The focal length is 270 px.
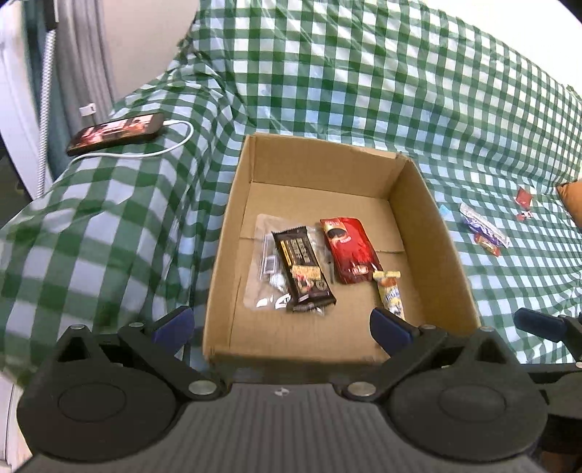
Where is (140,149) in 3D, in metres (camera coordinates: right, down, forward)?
(-0.192, -0.125, 0.311)

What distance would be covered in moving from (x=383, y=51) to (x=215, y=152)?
0.461 metres

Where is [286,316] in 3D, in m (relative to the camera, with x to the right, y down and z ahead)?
(0.004, 0.090, 0.321)

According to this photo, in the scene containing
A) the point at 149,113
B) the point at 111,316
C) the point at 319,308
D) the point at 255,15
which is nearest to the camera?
the point at 111,316

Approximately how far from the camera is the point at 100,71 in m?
0.595

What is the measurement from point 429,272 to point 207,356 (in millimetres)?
304

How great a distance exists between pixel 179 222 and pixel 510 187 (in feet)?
2.974

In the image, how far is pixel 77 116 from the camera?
1.716ft

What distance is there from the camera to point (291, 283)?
325mm

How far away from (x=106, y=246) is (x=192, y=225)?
0.646 ft

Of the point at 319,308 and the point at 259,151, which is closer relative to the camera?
the point at 319,308

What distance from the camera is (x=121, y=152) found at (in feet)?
0.982

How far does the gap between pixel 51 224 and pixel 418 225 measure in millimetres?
480

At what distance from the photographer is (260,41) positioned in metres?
0.492

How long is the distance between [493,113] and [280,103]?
2.033ft

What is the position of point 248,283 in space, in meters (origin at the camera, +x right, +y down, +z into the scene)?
(-0.044, 0.050, 0.334)

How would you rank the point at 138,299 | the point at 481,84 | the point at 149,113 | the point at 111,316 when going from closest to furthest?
1. the point at 111,316
2. the point at 138,299
3. the point at 149,113
4. the point at 481,84

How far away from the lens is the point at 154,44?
0.622 m

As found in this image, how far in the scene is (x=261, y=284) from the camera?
336 millimetres

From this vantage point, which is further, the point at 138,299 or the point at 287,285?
the point at 287,285

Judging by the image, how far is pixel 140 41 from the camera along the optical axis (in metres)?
0.603

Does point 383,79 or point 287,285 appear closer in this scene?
point 287,285

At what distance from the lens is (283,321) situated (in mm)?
316
